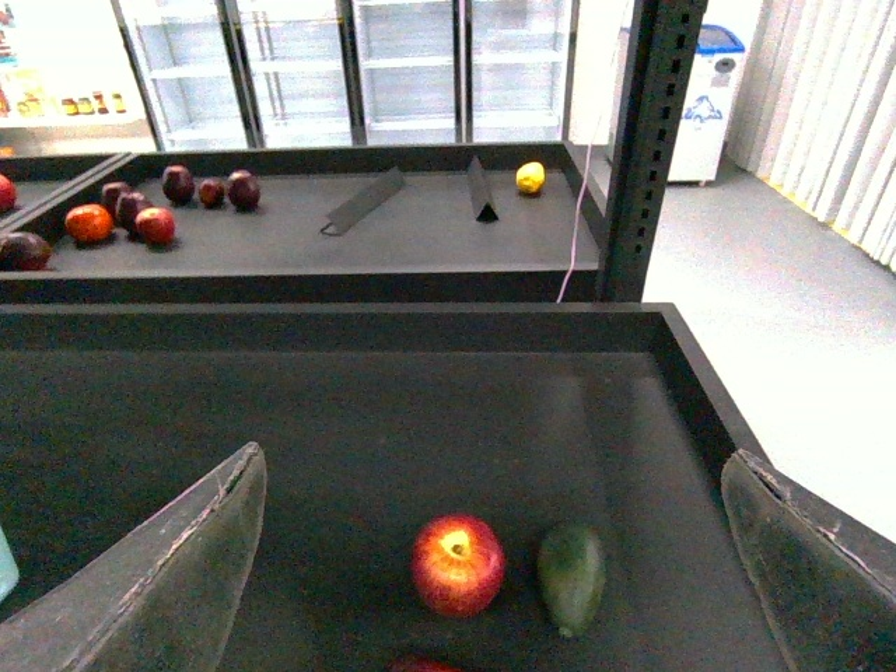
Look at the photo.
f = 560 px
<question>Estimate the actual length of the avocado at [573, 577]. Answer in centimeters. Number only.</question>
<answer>9.5</answer>
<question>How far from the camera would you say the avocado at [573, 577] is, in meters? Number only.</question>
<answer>0.467</answer>
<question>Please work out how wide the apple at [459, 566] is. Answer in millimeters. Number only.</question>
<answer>78</answer>
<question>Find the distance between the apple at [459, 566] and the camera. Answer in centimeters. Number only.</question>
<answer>45.5</answer>
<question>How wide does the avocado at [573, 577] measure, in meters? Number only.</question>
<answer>0.056</answer>
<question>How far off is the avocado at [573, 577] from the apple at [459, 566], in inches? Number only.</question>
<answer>3.8</answer>
